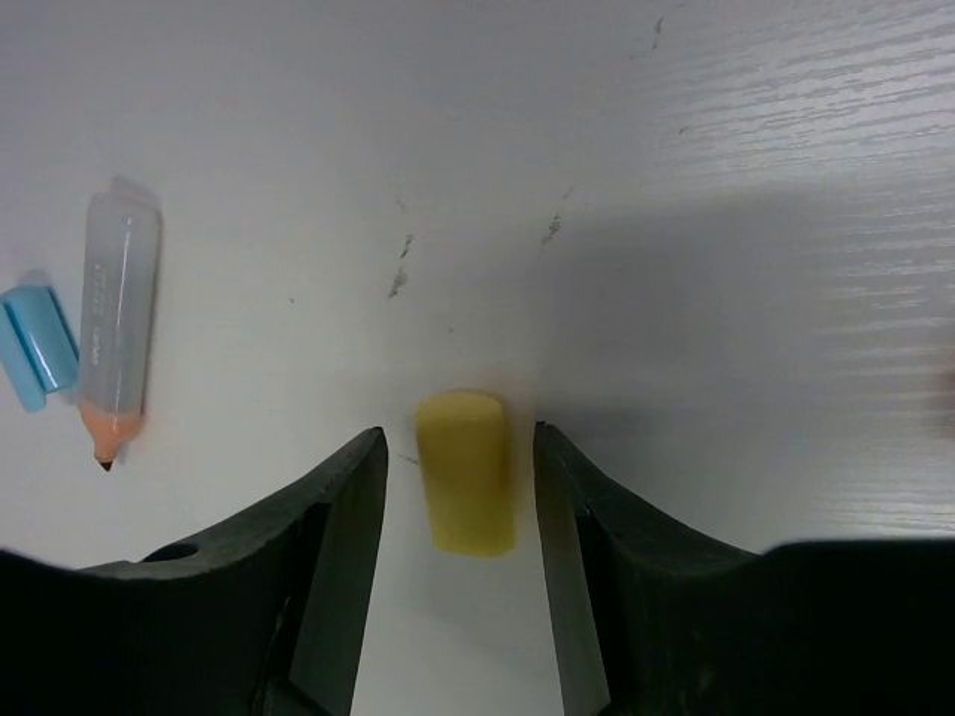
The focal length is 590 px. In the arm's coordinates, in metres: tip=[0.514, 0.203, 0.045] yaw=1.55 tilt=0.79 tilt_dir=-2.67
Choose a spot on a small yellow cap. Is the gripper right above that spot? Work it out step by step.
Small yellow cap: at (466, 473)
Spot straight below the gripper: (459, 438)
Error right in the picture ≈ 0.003 m
Error up in the picture ≈ -0.008 m
Picture right, in the arm's axes = (cos(yaw), sin(yaw)) = (cos(1.55), sin(1.55)) = (0.021, 1.000)
Picture up, in the arm's axes = (-sin(yaw), cos(yaw)) = (-1.000, 0.021)
Move = error right · picture right + error up · picture up = 0.003 · (0.021, 1.000) + (-0.008) · (-1.000, 0.021) = (0.008, 0.003) m
New position = tip + move = (0.514, 0.203) + (0.008, 0.003) = (0.522, 0.206) m
Length of the move = √(0.008² + 0.003²) = 0.009 m
Lined up (within 0.02 m)? 0.009 < 0.02, so yes
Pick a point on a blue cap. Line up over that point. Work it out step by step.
Blue cap: at (38, 342)
Spot straight below the gripper: (459, 438)
Error right in the picture ≈ -0.170 m
Error up in the picture ≈ 0.015 m
Picture right, in the arm's axes = (cos(yaw), sin(yaw)) = (cos(1.55), sin(1.55)) = (0.021, 1.000)
Picture up, in the arm's axes = (-sin(yaw), cos(yaw)) = (-1.000, 0.021)
Move = error right · picture right + error up · picture up = -0.170 · (0.021, 1.000) + 0.015 · (-1.000, 0.021) = (-0.019, -0.170) m
New position = tip + move = (0.514, 0.203) + (-0.019, -0.170) = (0.495, 0.033) m
Length of the move = √((-0.019)² + (-0.170)²) = 0.171 m
Lined up before moving (within 0.02 m)? 0.171 ≥ 0.02, so no
